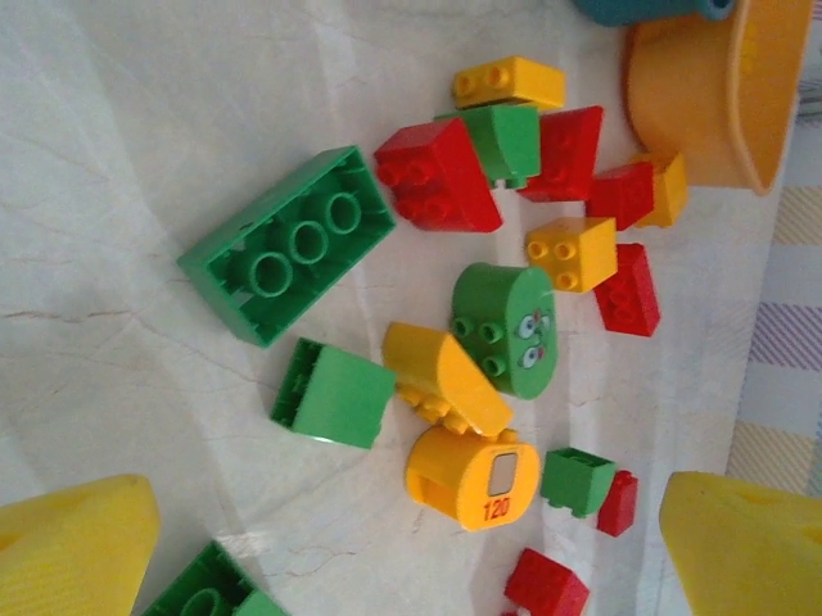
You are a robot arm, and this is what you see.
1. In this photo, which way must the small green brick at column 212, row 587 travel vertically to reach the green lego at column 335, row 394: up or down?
up
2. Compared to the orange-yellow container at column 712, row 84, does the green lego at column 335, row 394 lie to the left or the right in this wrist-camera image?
left
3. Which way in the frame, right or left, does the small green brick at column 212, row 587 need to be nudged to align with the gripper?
right
